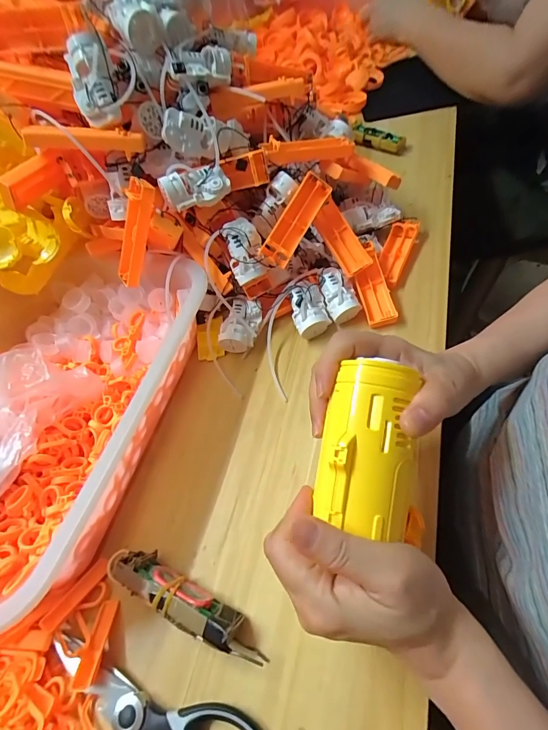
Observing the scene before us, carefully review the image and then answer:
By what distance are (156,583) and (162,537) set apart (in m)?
0.051

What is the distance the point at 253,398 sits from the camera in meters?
0.412

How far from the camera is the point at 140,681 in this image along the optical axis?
0.287m

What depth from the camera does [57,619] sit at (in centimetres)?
30.8

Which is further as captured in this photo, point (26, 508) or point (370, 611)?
point (26, 508)

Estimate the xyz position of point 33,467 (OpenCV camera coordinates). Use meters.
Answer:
(-0.232, 0.099, 0.359)

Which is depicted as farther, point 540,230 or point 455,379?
point 540,230

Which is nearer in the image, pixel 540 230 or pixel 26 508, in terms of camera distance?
pixel 26 508

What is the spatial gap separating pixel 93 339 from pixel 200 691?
0.363 m

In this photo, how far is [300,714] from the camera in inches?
10.27

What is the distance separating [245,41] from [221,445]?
0.482 meters

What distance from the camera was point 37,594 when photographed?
0.258 m

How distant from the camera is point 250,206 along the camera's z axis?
46.8cm

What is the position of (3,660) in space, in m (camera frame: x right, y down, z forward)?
(-0.217, 0.237, 0.298)

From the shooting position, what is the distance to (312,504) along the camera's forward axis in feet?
0.777

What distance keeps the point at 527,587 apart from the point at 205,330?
0.377m

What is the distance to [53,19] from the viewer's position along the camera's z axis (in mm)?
351

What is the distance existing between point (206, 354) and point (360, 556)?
0.307m

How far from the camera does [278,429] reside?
38.6 cm

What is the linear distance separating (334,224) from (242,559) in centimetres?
37.1

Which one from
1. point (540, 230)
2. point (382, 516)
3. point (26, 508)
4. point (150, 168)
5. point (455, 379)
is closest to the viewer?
point (382, 516)

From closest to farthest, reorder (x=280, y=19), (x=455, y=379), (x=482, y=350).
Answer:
1. (x=455, y=379)
2. (x=482, y=350)
3. (x=280, y=19)

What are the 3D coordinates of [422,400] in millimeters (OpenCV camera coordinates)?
(87, 21, 219)
